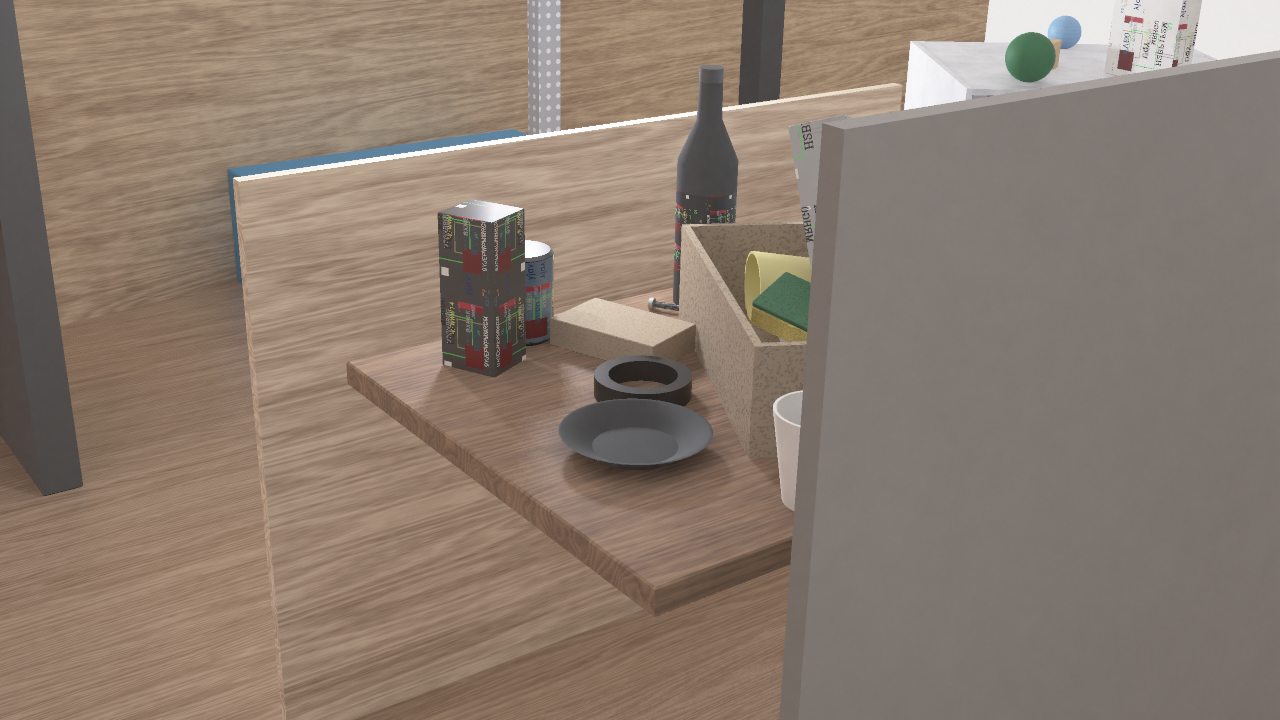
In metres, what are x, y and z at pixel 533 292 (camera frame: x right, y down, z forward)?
(-0.124, -0.078, 1.643)

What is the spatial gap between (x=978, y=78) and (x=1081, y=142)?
666 mm

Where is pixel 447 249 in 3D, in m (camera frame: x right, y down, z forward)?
(-0.211, -0.121, 1.554)

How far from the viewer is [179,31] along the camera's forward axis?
11.774ft

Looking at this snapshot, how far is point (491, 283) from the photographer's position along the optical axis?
1540 mm

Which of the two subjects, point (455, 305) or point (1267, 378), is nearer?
point (1267, 378)

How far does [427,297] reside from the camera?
196.5 centimetres

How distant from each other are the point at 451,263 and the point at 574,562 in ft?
2.829

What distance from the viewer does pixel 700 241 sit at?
1.732m

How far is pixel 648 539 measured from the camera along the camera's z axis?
1.256 meters

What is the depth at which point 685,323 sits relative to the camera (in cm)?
165.7

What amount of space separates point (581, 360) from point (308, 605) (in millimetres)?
654

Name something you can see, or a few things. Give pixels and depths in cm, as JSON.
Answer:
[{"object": "box", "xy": [482, 286], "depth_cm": 154.7}, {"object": "plate", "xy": [635, 433], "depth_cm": 144.8}]

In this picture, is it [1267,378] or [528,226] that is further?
[528,226]

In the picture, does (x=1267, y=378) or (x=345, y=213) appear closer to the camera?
(x=1267, y=378)

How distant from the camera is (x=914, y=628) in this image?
3.580ft

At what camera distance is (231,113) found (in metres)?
3.760

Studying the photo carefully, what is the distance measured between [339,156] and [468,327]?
2502mm
